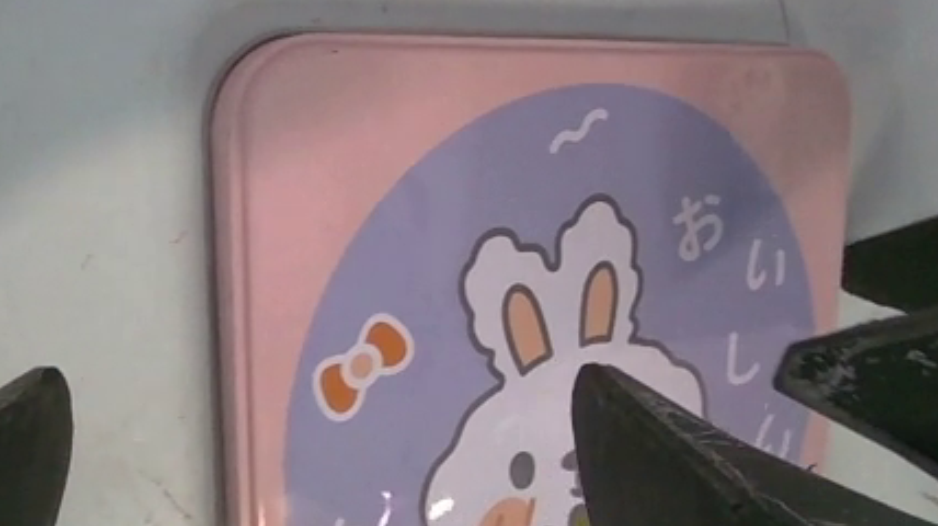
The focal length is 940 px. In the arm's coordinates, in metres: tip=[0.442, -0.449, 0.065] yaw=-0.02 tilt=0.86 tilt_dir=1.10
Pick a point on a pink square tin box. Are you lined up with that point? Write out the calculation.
Pink square tin box: pixel (516, 211)
Going straight down, the gripper lands at: (214, 334)
Error right in the image ≈ 0.073 m
Error up in the image ≈ 0.022 m
Image right, in the arm's axes = (cos(yaw), sin(yaw)) = (cos(-0.02), sin(-0.02)) = (1.000, -0.020)
Image up, in the arm's axes = (-sin(yaw), cos(yaw)) = (0.020, 1.000)
Move = error right × image right + error up × image up = 0.073 × (1.000, -0.020) + 0.022 × (0.020, 1.000) = (0.073, 0.021) m
New position = tip + move = (0.442, -0.449) + (0.073, 0.021) = (0.515, -0.428) m
Length of the move = √(0.073² + 0.021²) = 0.076 m
Lined up (within 0.02 m)? 0.076 ≥ 0.02, so no
